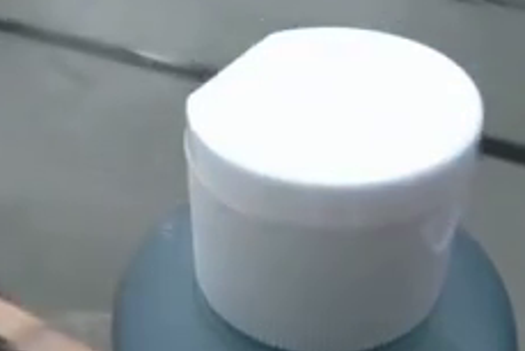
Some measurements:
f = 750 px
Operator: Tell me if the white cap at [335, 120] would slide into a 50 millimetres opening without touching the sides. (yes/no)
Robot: Yes.
